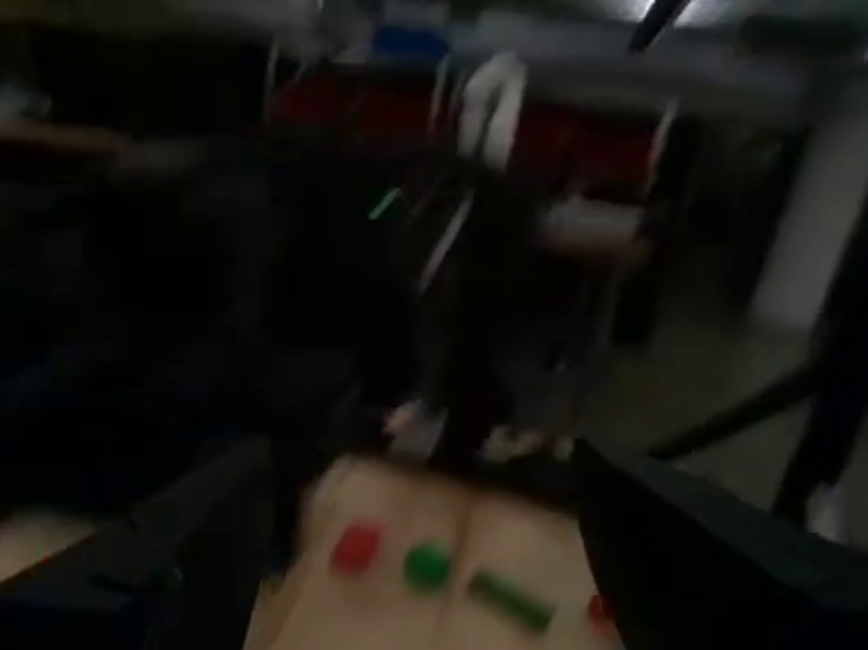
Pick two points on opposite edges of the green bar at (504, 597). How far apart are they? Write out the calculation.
Physical size ≈ 7.4 cm
Opposite edges: (471, 580), (549, 621)
Size in pixels = √((549 − 471)² + (621 − 580)²) = 88 px
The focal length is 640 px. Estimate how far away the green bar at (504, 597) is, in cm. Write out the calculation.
Depth = focal length × physical size ÷ size in pixels = 640 × 7.4 ÷ 88 = 53.8 cm
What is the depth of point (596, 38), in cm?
437.1
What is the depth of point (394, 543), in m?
0.632
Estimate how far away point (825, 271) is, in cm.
473.0
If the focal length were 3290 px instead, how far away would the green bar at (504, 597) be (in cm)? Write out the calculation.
Depth = focal length × physical size ÷ size in pixels = 3290 × 7.4 ÷ 88 = 276.7 cm
